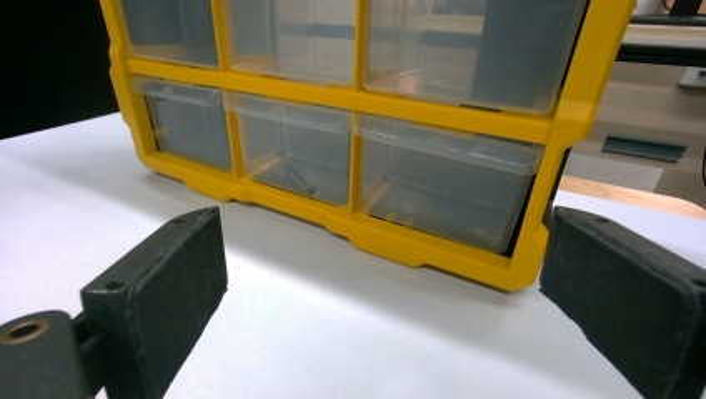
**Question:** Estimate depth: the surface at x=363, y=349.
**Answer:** 20.5 cm.

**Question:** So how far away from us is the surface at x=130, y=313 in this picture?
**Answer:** 6.0 cm.

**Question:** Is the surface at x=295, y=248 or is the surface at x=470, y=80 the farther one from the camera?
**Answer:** The surface at x=295, y=248.

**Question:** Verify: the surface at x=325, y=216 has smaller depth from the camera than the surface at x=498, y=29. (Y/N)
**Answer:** N.

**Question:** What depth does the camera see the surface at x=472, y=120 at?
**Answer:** 20.9 cm.

